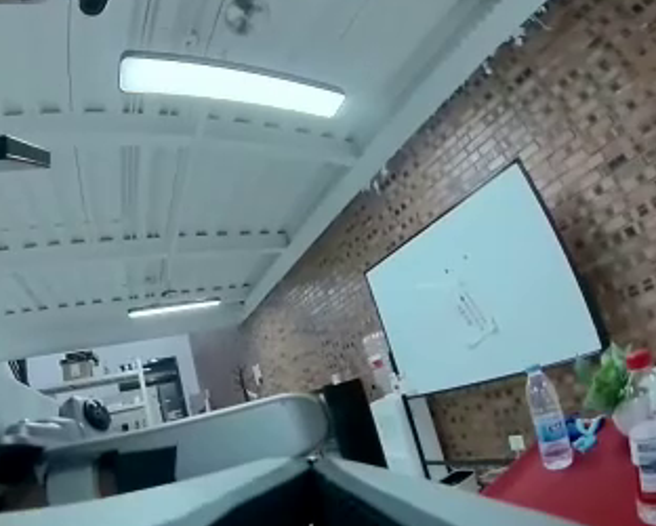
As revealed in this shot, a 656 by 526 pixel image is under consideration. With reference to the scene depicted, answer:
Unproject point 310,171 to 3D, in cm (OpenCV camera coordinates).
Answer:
(-16.3, -86.0, 296.0)

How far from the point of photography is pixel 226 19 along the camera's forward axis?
1.25 meters

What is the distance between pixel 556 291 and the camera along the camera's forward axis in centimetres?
119.8

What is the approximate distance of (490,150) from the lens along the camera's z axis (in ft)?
5.66

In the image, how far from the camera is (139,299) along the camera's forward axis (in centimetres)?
410.1

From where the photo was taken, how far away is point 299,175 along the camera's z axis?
2.98 metres

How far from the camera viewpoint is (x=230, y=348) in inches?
203.60

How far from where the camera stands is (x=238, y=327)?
5.20 metres

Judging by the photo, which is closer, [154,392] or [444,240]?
[444,240]

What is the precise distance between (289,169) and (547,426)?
2.71m

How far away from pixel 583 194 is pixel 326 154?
5.935ft

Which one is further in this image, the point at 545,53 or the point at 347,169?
the point at 347,169

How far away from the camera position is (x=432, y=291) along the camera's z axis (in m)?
1.74

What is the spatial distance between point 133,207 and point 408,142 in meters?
2.31

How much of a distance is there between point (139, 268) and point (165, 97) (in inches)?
92.39

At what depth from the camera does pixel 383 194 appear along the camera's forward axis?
244.5 centimetres

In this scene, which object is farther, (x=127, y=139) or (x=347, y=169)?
(x=347, y=169)

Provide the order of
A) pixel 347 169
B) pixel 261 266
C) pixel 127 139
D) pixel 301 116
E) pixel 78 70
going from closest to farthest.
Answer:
1. pixel 78 70
2. pixel 127 139
3. pixel 301 116
4. pixel 347 169
5. pixel 261 266

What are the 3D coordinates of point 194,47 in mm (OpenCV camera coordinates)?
(-723, -1222, 1549)

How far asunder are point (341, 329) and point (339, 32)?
2.35 m

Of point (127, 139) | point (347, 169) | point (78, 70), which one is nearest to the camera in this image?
point (78, 70)

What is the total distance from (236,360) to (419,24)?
5.11 m

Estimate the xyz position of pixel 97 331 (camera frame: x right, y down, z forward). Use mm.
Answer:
(-3238, 891, 3781)
